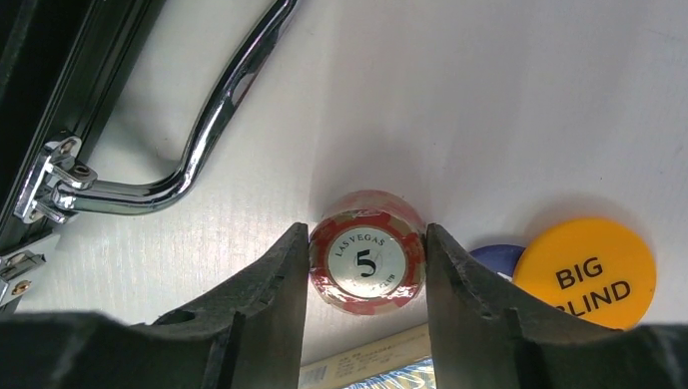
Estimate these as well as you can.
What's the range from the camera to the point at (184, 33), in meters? The distance from the camera to the point at (184, 33) is 0.145 meters.
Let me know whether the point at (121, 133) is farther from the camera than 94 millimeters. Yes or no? Yes
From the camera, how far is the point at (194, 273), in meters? Seen from the camera, the point at (194, 273) lies at a depth of 0.178 meters.
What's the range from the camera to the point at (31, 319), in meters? From the viewpoint of this photo, the point at (31, 319) is 0.036 meters away.
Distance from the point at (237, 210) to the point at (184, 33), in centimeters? The vector from the point at (184, 33) to the point at (237, 210) has a length of 6.4 centimeters.
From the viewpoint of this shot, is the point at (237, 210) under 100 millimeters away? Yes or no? No
